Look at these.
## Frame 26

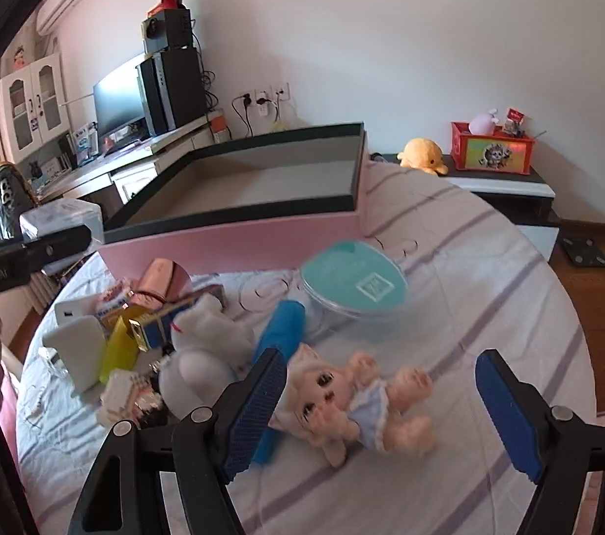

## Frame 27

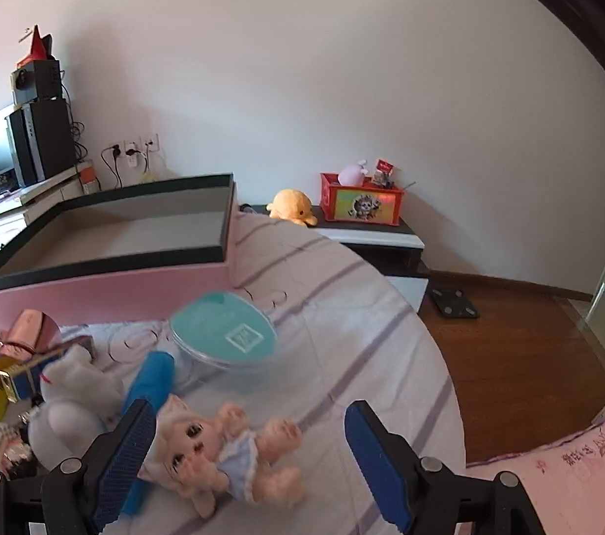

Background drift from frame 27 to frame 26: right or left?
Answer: right
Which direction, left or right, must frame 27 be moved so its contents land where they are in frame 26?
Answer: right
